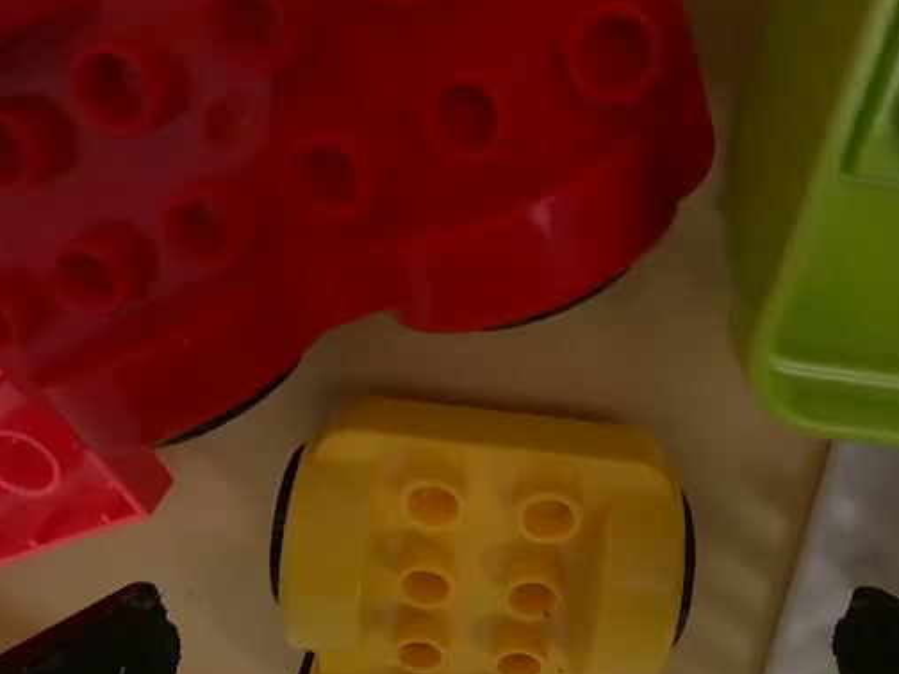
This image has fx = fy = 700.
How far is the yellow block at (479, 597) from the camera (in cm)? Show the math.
True span ≈ 5.5 cm
Opposite edges: (280, 597), (680, 597)
Span in pixels = 680 - 280 = 400 px
Depth = focal length · true span / span in pixels = 700 · 5.5 / 400 = 9.6 cm
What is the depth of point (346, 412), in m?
0.099
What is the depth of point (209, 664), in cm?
15.5
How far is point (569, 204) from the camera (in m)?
0.066
